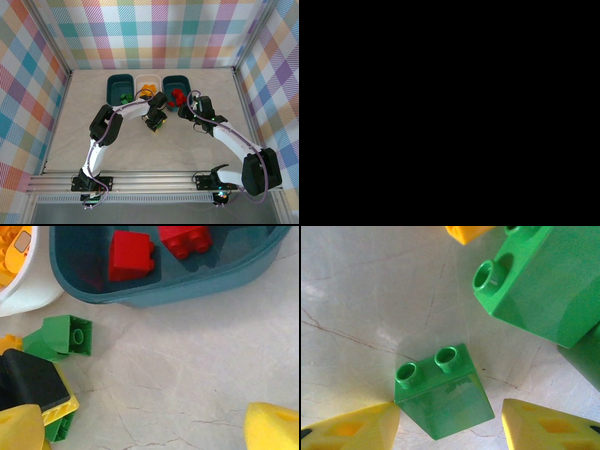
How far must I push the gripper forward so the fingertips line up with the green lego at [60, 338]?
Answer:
0.130 metres
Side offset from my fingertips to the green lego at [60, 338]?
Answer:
left 0.065 metres
